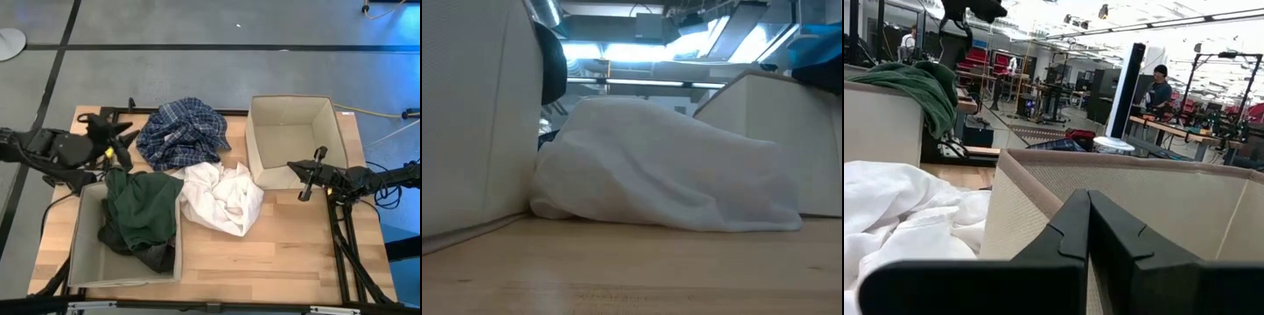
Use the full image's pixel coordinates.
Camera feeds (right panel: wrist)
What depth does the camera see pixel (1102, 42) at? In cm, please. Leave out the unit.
555.0

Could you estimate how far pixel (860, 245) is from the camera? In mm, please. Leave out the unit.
263

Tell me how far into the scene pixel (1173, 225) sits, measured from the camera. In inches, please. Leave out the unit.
11.8

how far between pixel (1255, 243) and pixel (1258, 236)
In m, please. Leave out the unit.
0.009

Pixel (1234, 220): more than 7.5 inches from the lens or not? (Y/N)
Y.

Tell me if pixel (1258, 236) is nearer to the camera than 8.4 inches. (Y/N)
N.

